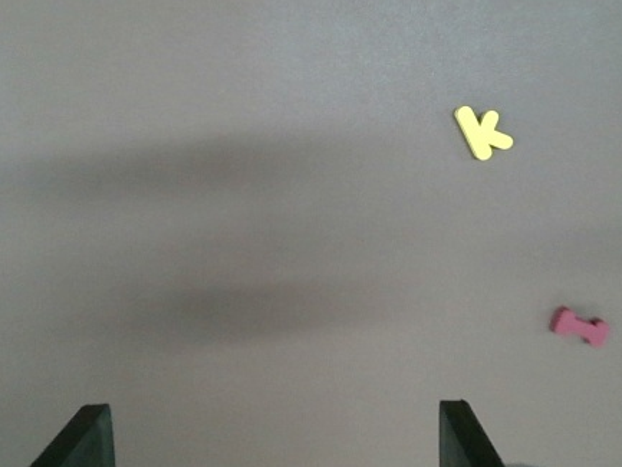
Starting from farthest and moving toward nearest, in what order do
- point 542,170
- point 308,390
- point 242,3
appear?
point 308,390 → point 542,170 → point 242,3

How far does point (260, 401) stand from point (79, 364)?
0.116 metres

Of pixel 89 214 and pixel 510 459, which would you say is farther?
pixel 510 459

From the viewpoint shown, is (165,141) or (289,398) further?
(289,398)

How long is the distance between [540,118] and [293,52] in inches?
5.78

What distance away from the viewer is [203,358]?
35.0 cm

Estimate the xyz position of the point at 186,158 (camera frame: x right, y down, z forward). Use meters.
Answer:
(-0.072, -0.043, 0.321)

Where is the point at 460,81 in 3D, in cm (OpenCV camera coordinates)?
(8.5, -8.6, 31.1)

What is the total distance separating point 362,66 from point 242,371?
0.199m

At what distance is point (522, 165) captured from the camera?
12.69 inches

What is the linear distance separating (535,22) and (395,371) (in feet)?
0.729

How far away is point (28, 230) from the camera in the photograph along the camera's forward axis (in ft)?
1.084

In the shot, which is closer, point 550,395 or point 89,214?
point 89,214

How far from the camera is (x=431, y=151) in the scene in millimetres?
320

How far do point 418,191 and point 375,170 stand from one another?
2.9 centimetres

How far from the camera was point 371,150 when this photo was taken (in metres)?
0.320

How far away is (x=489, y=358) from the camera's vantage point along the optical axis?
0.351 metres

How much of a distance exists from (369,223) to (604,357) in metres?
0.173

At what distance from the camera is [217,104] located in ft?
1.029

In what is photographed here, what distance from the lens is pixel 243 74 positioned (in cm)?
31.0

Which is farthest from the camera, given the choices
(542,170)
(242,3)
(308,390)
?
(308,390)

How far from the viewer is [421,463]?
1.208ft

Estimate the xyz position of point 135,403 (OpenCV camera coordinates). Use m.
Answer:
(-0.111, 0.107, 0.357)
